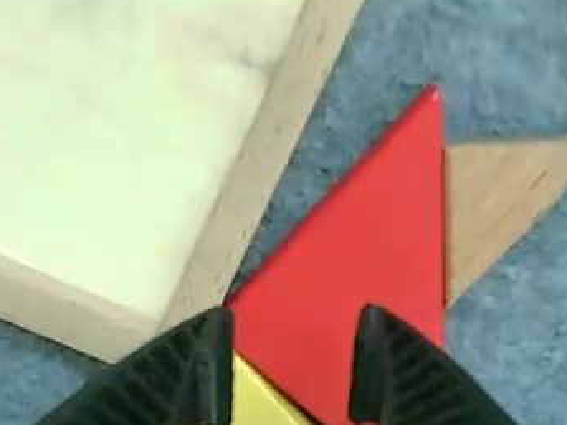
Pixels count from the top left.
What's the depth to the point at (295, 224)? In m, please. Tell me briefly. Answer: The z-distance from the camera to the point at (295, 224) is 0.158 m.
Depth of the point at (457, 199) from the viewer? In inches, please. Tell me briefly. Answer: Looking through the camera, the point at (457, 199) is about 5.8 in away.
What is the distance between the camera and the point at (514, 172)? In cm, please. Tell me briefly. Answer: The distance from the camera to the point at (514, 172) is 14.6 cm.
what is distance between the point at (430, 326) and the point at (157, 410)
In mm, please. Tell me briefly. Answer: The distance of the point at (430, 326) from the point at (157, 410) is about 73 mm.
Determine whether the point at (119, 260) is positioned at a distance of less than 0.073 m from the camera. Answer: No.
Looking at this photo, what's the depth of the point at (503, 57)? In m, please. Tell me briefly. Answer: From where the picture was taken, the point at (503, 57) is about 0.149 m away.
